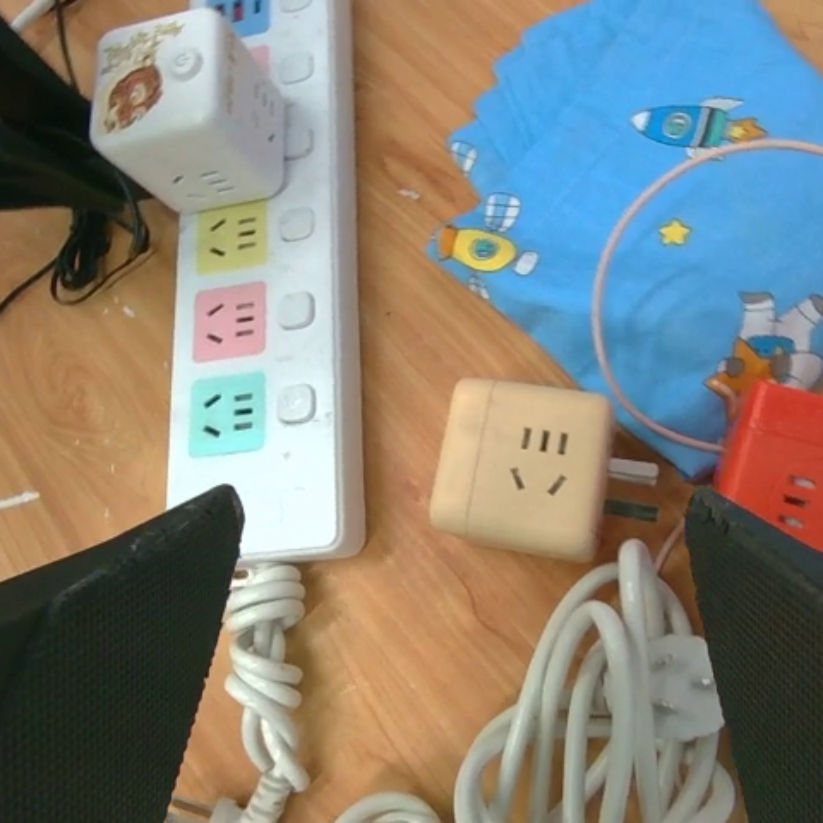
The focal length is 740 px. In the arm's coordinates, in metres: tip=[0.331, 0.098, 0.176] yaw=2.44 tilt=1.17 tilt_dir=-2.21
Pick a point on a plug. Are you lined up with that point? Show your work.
Plug: at (520, 484)
Where the gripper would land, going straight down: (525, 561)
Gap right in the image ~ 0.001 m
Gap up in the image ~ 0.024 m
Image right, in the arm's axes = (cos(yaw), sin(yaw)) = (cos(2.44), sin(2.44)) = (-0.764, 0.645)
Image up, in the arm's axes = (-sin(yaw), cos(yaw)) = (-0.645, -0.764)
Move = gap right * image right + gap up * image up = 0.001 * (-0.764, 0.645) + 0.024 * (-0.645, -0.764) = (-0.016, -0.018) m
Target = tip + move = (0.331, 0.098) + (-0.016, -0.018) = (0.315, 0.080) m
Length of the move = sqrt((-0.016)**2 + (-0.018)**2) = 0.024 m
Lined up (within 0.02 m)? 0.024 >= 0.02, so no
